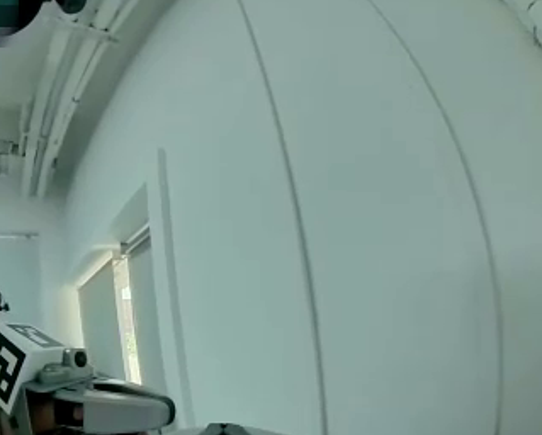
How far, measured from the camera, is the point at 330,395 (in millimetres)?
405

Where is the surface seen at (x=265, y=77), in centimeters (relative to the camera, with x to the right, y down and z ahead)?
(-0.4, -36.3, 66.9)

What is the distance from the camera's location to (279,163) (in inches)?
23.33

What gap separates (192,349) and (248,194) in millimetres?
475

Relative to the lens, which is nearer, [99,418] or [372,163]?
[99,418]

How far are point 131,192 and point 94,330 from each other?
60.35 inches

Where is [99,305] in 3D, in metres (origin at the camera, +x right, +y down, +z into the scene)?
(-1.351, 0.629, 1.650)

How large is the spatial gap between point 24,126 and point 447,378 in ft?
10.06

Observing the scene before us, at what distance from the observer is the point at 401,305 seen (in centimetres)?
38.5

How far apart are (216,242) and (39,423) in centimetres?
57.2

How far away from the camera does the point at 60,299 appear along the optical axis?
2004mm

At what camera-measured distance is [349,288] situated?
44.3 centimetres

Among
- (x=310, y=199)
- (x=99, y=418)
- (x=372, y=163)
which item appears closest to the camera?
(x=99, y=418)

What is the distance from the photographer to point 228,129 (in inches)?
28.44

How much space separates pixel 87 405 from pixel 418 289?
45.4cm

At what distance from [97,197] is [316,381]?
1658 mm

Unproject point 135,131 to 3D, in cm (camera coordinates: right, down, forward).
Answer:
(-63.9, -45.4, 118.1)

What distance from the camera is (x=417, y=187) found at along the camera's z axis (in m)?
0.41

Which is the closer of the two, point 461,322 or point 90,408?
point 90,408

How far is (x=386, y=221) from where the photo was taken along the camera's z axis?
43.3 cm

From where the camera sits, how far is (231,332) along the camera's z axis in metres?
0.58

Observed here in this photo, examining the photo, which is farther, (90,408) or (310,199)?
(310,199)

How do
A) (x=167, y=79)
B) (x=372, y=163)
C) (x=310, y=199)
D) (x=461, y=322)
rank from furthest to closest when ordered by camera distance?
(x=167, y=79) → (x=310, y=199) → (x=372, y=163) → (x=461, y=322)
